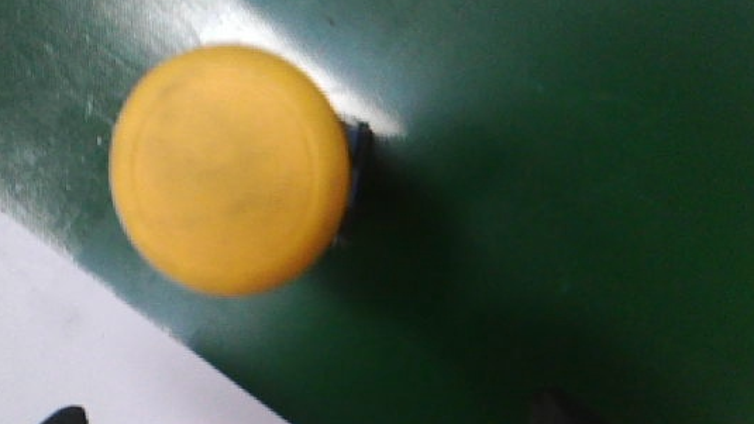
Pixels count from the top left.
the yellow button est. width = 0.04 metres.
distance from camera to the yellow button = 0.10 metres.
